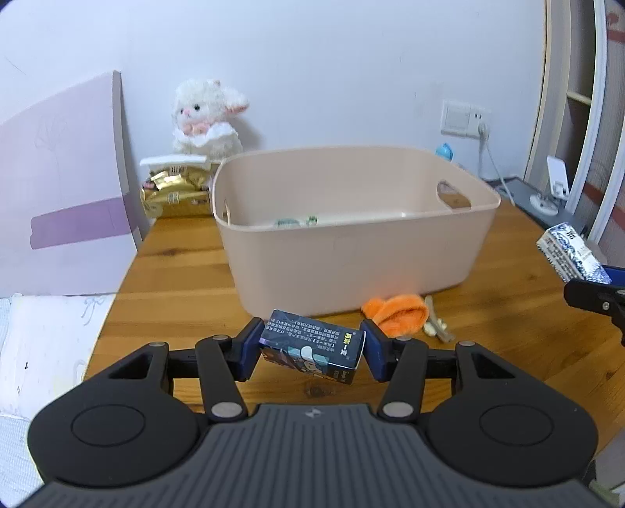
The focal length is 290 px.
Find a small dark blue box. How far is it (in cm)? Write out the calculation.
Location: (313, 346)
Edges: (303, 372), (318, 320)
Size in the image = √((318 − 303)² + (372 − 320)²) = 54 px
Physical size ≈ 2.7 cm
Distance from the camera = focal length × physical size / size in the image = 290 × 2.7 / 54 = 14.5 cm
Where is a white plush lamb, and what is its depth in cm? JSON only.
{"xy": [209, 117], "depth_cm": 49.4}
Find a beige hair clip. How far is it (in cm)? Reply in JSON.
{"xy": [438, 326], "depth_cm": 27.5}
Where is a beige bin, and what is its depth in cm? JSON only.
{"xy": [352, 250], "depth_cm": 23.9}
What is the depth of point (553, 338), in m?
0.257
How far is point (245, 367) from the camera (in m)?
0.105
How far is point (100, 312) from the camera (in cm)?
60.3
